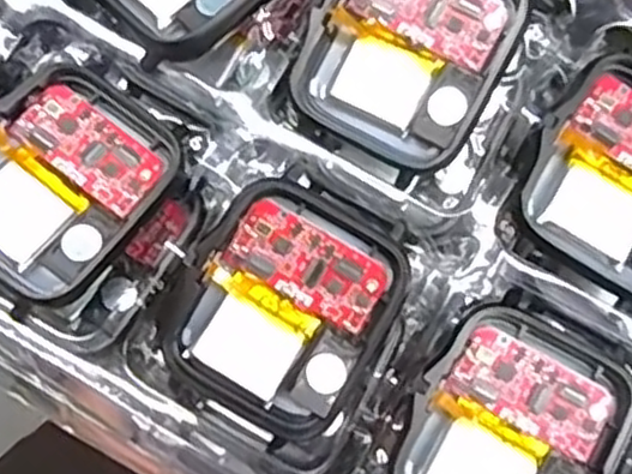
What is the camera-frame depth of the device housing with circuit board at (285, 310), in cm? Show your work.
Edge pixels: (342, 211), (228, 408)
Actual size across the view ≈ 4.4 cm
Size in the image = √((342 − 228)² + (408 − 211)²) = 228 px
Focal length ≈ 820 px
Depth = focal length × actual size / size in the image = 820 × 4.4 / 228 = 15.8 cm
